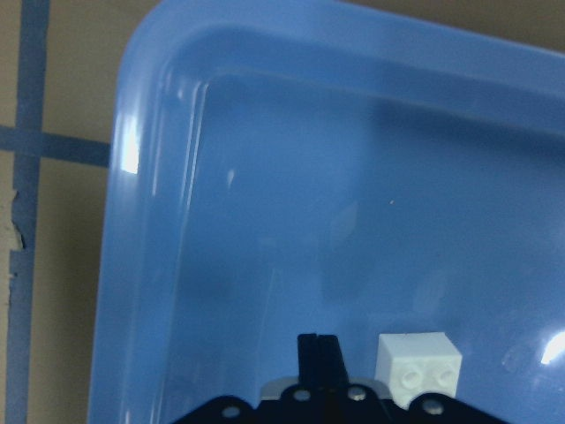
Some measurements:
### the depth at the point at (432,320)? Roughly is fine.
198 mm.

### What depth does the camera see the point at (519,170) at? Roughly is fine.
182 mm.

### what depth is the point at (282,329) at
Roughly is fine.
192 mm.

### What is the depth value of the point at (241,16)? Roughly is fine.
129 mm.

### I'd like the distance from the camera to the point at (526,64). Roughly is fine.
141 mm.

